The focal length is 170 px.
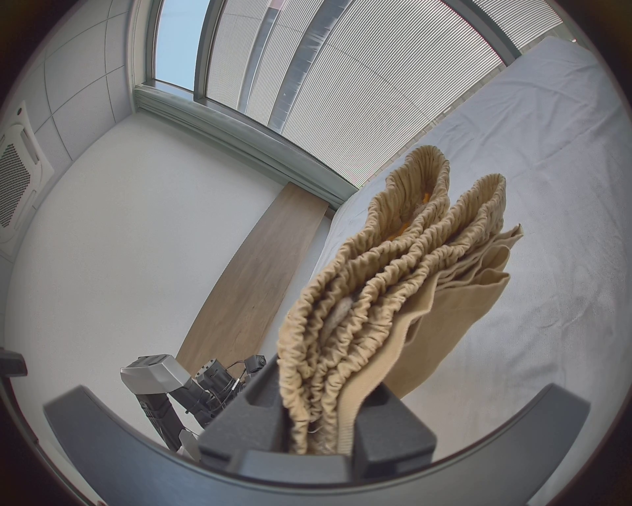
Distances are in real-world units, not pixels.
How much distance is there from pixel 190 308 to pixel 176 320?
10.7 cm

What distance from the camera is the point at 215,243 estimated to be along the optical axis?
1005 millimetres

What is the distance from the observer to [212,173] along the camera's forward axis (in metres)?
1.156

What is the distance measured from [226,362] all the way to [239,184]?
4.016 ft

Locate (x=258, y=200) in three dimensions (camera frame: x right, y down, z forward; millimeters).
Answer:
(-436, -408, 1247)

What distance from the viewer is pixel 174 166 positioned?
102.7 centimetres

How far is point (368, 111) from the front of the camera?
2.665ft

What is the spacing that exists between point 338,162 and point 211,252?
1082mm

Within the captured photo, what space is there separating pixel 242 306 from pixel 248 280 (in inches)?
6.28

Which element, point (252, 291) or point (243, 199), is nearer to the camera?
point (252, 291)

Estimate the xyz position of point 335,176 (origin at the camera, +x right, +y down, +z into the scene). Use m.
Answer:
(0.149, -0.567, 1.195)

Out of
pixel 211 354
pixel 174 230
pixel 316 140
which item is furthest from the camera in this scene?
pixel 316 140

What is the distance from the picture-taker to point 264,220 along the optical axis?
1.152 metres

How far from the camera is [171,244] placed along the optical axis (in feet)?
2.864

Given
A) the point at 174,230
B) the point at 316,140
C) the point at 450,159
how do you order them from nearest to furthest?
1. the point at 450,159
2. the point at 174,230
3. the point at 316,140

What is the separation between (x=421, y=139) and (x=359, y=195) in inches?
20.70

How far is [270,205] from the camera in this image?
1212 millimetres

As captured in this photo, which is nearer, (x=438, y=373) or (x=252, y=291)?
(x=438, y=373)

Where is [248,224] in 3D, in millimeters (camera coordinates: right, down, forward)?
(-472, -202, 1147)

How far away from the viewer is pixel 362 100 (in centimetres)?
76.9

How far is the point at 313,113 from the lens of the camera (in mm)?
940

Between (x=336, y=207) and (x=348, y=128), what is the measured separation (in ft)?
2.041

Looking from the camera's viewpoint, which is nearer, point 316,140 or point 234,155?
point 316,140
